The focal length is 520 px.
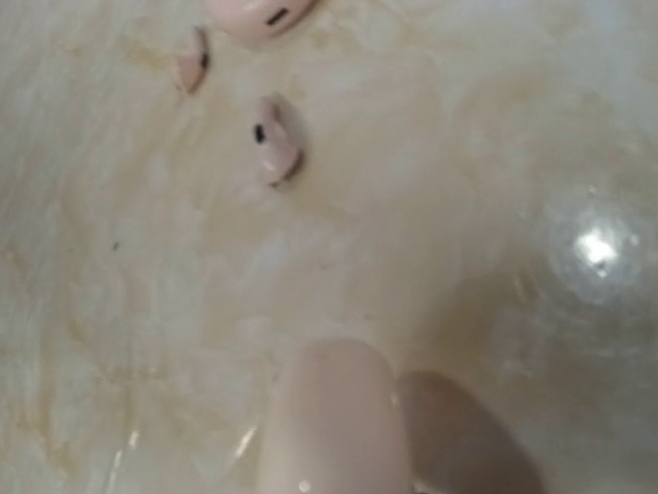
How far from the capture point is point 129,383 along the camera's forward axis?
0.627 ft

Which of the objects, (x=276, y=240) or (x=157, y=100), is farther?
(x=157, y=100)

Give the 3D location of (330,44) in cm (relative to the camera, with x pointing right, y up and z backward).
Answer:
(0.2, 6.5, -16.2)

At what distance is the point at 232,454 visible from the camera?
0.151 meters

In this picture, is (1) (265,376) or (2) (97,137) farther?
(2) (97,137)

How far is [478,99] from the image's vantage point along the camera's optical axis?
126 millimetres

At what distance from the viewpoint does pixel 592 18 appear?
4.38 inches

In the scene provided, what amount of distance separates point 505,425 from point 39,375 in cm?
22.9

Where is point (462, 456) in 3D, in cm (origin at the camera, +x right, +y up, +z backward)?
(3.1, -4.7, -11.0)

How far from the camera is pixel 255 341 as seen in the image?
155mm

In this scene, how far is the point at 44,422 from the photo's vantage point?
23.1 cm

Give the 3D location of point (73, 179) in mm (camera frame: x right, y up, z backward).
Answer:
(-131, 35, -257)

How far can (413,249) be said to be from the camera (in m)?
0.129

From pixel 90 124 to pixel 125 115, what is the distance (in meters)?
0.037

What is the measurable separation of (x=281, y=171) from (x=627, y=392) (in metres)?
0.112

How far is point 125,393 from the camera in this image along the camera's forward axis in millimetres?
191

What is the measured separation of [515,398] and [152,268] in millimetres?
141

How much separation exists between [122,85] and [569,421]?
0.240m

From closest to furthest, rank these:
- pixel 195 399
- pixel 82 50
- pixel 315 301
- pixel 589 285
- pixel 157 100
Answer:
pixel 589 285
pixel 315 301
pixel 195 399
pixel 157 100
pixel 82 50

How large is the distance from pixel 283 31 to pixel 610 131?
0.115 m

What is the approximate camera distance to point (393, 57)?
0.477 ft

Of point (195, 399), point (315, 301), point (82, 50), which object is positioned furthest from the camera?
point (82, 50)

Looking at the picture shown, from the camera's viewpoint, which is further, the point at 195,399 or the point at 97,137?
the point at 97,137
